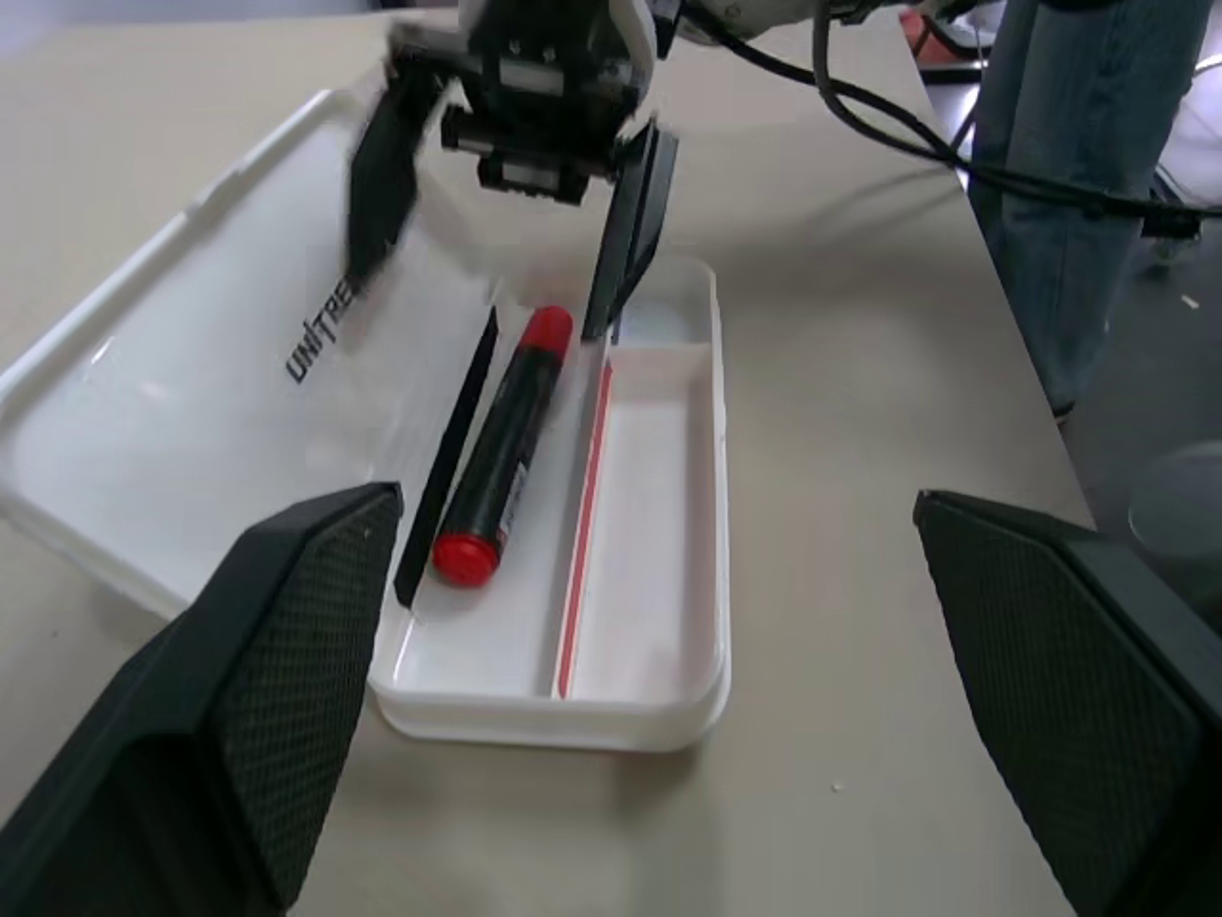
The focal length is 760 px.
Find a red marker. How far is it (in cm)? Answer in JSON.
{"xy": [478, 524], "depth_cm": 20.7}
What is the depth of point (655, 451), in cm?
23.8
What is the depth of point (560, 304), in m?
0.30
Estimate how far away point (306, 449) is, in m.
0.19
